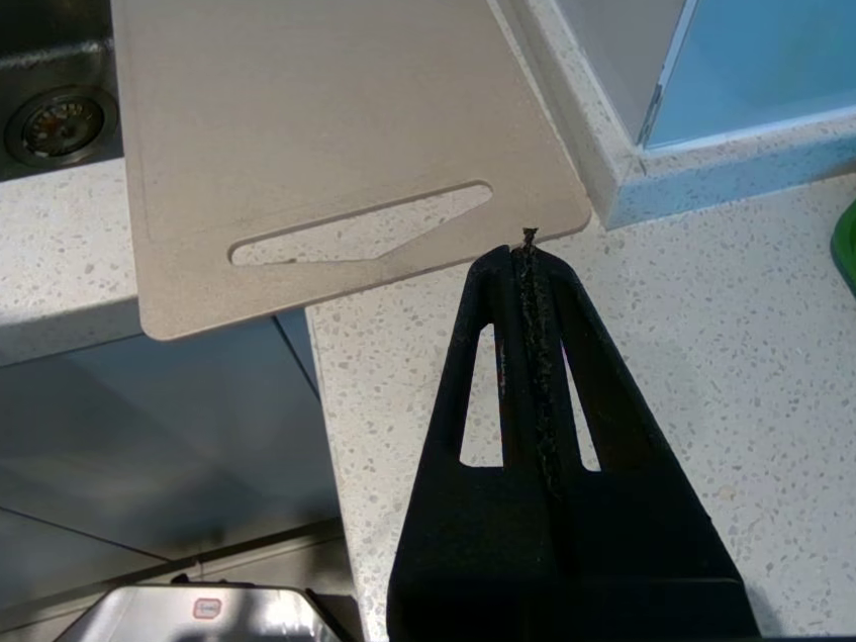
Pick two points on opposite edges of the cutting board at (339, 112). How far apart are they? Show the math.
Physical size ~ 25.2 cm
Edges: (124, 134), (533, 93)
Size in pixels = sqrt((533 - 124)**2 + (134 - 93)**2) = 411 px
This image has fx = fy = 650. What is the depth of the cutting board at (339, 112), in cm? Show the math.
Depth = focal length * physical size / size in pixels = 650 * 25.2 / 411 = 39.9 cm
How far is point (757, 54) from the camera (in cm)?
28.9
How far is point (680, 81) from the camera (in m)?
0.29
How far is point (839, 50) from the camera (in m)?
0.30
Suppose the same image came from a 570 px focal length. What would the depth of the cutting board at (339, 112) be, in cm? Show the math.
Depth = focal length * physical size / size in pixels = 570 * 25.2 / 411 = 34.9 cm
